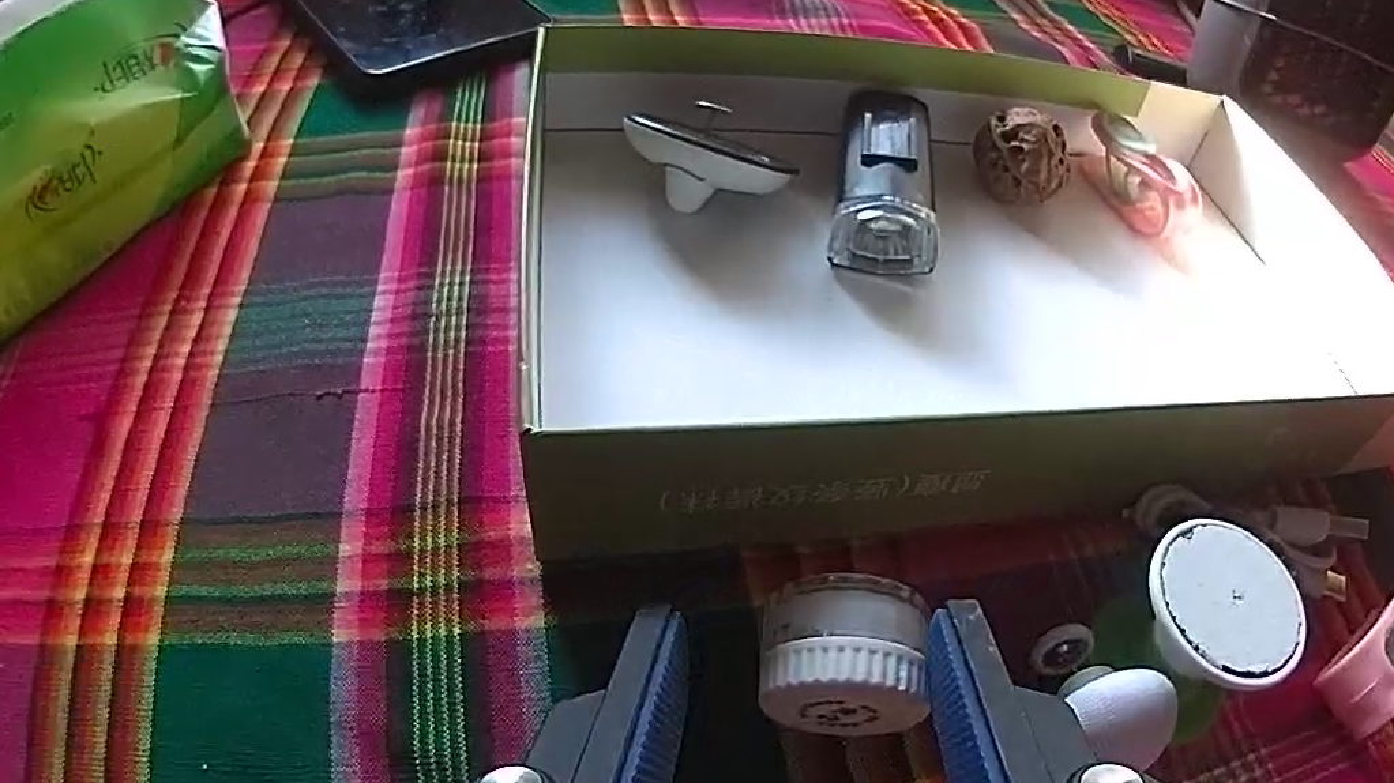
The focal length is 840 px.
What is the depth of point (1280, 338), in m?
0.23
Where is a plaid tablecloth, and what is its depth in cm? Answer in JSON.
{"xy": [124, 576], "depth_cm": 12.1}
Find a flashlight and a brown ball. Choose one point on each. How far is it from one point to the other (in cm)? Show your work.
Flashlight: pixel (883, 181), depth ≈ 20.4 cm
Brown ball: pixel (1021, 155), depth ≈ 23.3 cm
Gap across the image ≈ 4.8 cm
Depth gap = 23.3 - 20.4 = 2.9 cm
Distance = sqrt(gap across the image^2 + depth gap^2) = sqrt(4.8^2 + 2.9^2) = 5.6 cm
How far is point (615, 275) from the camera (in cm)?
19.3
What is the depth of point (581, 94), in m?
0.22
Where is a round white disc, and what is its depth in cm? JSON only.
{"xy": [1227, 620], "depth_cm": 12.6}
